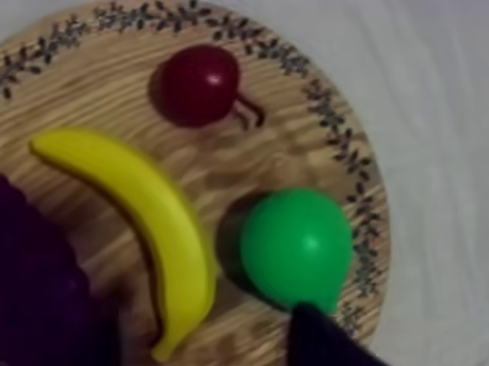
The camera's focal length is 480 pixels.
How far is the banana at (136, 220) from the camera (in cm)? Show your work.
Real size ≈ 13.3 cm
Endpoints: (84, 130), (198, 325)
Size in the image = √((198 − 84)² + (325 − 130)²) = 226 px
Distance from the camera = focal length × real size ÷ size in the image = 480 × 13.3 ÷ 226 = 28.2 cm
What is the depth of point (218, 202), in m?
0.318
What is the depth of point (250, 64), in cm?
32.2
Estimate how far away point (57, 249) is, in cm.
25.1
